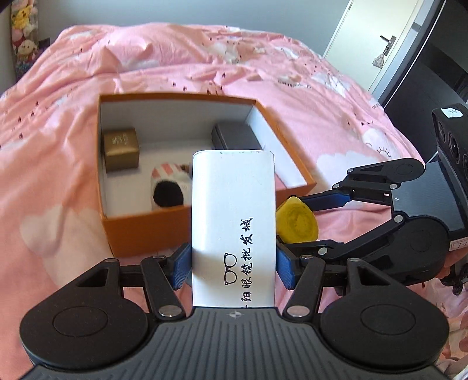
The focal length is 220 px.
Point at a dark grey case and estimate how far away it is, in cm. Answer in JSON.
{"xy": [235, 137], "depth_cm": 39.7}
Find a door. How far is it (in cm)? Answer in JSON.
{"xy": [380, 44], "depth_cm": 138.8}
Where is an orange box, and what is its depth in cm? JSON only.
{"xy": [140, 231], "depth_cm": 20.9}
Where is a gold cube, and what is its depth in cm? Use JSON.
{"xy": [121, 149], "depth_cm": 30.2}
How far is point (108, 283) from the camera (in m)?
0.07
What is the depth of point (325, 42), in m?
1.94
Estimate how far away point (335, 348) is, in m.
0.04
